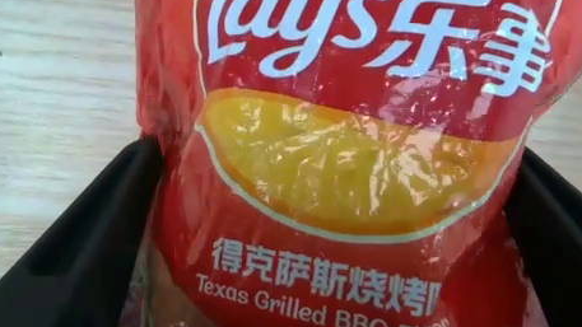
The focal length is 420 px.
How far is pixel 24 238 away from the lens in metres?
0.14

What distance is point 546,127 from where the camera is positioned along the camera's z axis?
170 mm

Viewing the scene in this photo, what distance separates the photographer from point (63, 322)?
0.07 metres

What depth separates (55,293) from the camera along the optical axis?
0.07 m
